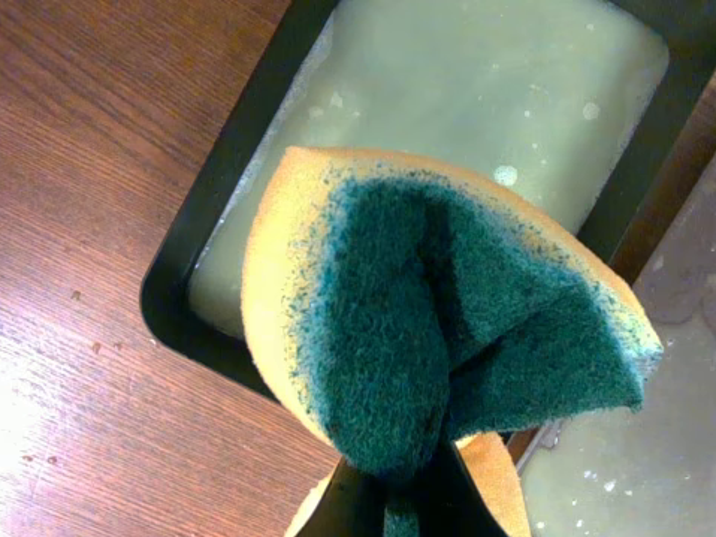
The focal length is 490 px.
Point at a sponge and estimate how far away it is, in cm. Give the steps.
Position in the image: (443, 322)
Opposite edges: (380, 475), (498, 186)
Size in the image = √((498 − 380)² + (475 − 186)²) = 312 px
Actual size ≈ 4.8 cm
Depth = focal length × actual size / size in the image = 490 × 4.8 / 312 = 7.5 cm
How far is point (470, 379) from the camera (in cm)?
8.5
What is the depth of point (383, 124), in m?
0.258
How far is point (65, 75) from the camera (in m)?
0.250
